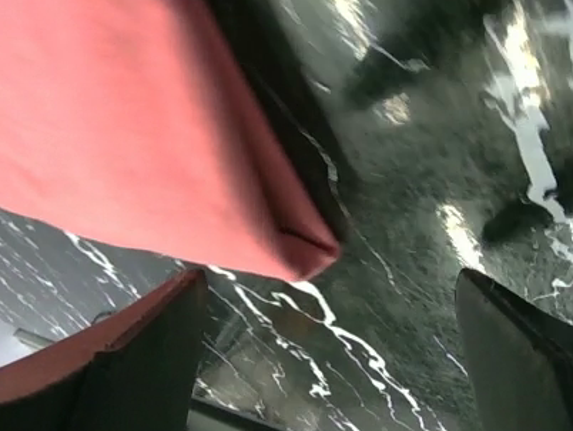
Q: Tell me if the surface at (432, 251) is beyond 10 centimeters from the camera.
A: yes
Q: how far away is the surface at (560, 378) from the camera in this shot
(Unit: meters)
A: 0.078 meters
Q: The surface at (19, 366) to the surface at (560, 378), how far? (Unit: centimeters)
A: 8.2 centimeters
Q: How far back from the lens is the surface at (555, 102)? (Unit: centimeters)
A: 10.3 centimeters
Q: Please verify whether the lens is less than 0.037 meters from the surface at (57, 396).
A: no
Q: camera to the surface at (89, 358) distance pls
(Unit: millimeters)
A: 90 millimeters
